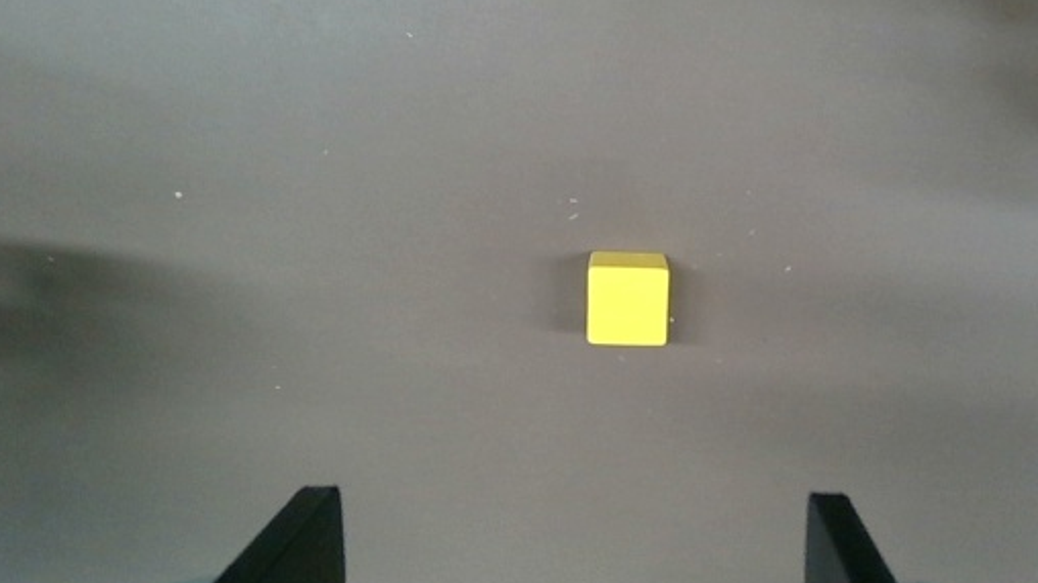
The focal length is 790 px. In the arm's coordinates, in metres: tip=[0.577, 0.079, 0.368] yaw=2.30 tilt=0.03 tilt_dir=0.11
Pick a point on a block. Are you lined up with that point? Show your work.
Block: at (626, 281)
Where the gripper would land: (622, 236)
Error right in the image ≈ 0.003 m
Error up in the image ≈ -0.020 m
Image right, in the arm's axes = (cos(yaw), sin(yaw)) = (cos(2.30), sin(2.30)) = (-0.666, 0.746)
Image up, in the arm's axes = (-sin(yaw), cos(yaw)) = (-0.746, -0.666)
Move = error right · image right + error up · image up = 0.003 · (-0.666, 0.746) + (-0.020) · (-0.746, -0.666) = (0.013, 0.016) m
New position = tip + move = (0.577, 0.079) + (0.013, 0.016) = (0.590, 0.095) m
Length of the move = √(0.013² + 0.016²) = 0.021 m
Lined up (within 0.02 m)? 0.021 ≥ 0.02, so no
